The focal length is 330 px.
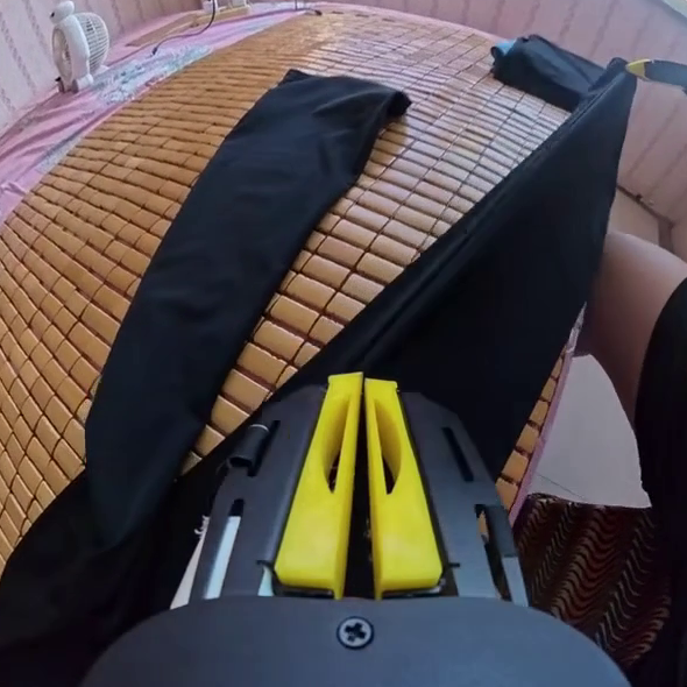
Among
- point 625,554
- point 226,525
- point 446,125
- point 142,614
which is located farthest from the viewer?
point 446,125

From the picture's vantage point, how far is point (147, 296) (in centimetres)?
27.7

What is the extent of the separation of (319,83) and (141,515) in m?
0.566

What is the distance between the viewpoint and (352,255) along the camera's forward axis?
0.975ft

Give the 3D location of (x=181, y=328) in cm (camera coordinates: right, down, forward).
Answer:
(-13.9, -1.4, 26.4)

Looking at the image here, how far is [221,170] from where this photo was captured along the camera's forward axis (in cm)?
35.0

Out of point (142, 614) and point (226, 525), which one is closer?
point (226, 525)

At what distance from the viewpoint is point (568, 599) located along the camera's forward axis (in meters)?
0.300

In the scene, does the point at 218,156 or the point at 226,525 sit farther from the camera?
the point at 218,156

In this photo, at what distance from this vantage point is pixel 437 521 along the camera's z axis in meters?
0.066

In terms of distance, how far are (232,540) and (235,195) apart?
1.142 ft

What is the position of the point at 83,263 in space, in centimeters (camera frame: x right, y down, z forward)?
(-32.1, -10.5, 32.9)

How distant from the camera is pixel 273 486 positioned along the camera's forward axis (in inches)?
2.96

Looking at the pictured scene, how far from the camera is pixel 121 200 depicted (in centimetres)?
36.5

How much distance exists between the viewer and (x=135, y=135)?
434mm

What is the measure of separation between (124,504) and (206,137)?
1.516ft

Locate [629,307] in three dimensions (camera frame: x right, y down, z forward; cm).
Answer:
(30.4, -4.6, 26.9)

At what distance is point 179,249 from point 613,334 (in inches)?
18.72

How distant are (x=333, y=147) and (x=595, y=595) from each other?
2.144 feet

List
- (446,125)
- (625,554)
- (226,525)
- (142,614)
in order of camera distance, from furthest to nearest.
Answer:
(446,125)
(625,554)
(142,614)
(226,525)

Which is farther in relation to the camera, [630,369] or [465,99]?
[465,99]

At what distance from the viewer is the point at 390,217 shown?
12.41 inches

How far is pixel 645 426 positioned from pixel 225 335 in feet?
1.353
